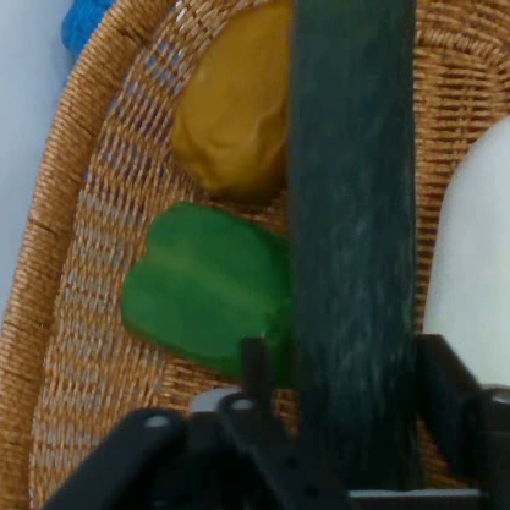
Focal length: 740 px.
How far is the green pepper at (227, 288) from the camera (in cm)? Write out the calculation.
True size ≈ 6.0 cm
Endpoints: (194, 362), (256, 225)
Size in the image = sqrt((256 - 194)^2 + (362 - 225)^2) = 150 px
Depth = focal length * true size / size in the image = 740 * 6.0 / 150 = 29.6 cm
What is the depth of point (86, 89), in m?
0.333
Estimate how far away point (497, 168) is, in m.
0.253
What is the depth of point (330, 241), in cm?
18.2
